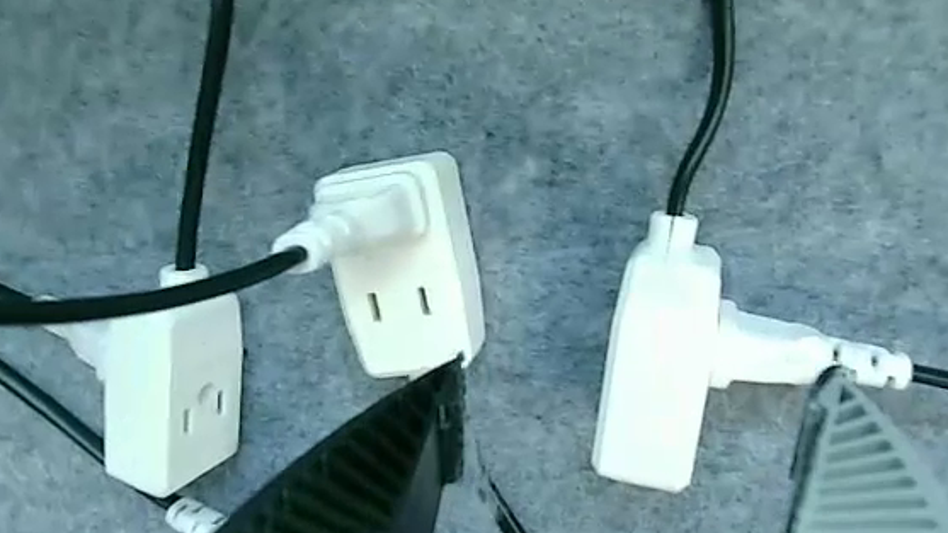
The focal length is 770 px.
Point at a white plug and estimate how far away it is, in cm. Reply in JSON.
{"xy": [792, 356], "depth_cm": 15.3}
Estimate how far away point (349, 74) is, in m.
0.178
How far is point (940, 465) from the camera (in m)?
0.173
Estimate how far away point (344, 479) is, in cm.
10.2
